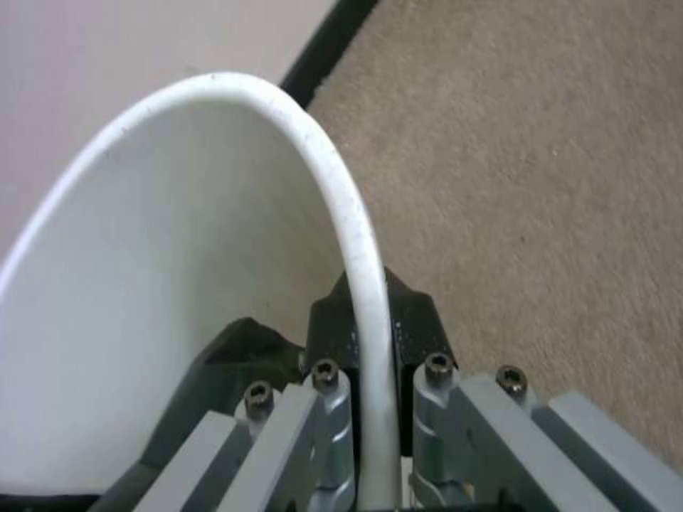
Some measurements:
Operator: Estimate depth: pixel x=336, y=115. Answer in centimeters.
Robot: 50.0 centimeters
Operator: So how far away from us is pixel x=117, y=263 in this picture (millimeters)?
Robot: 209 millimeters
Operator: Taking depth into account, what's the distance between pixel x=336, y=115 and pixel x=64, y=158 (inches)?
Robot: 12.8 inches
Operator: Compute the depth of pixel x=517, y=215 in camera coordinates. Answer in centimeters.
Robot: 36.6 centimeters
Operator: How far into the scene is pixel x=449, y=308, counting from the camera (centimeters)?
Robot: 36.7 centimeters
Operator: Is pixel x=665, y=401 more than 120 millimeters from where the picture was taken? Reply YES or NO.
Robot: YES
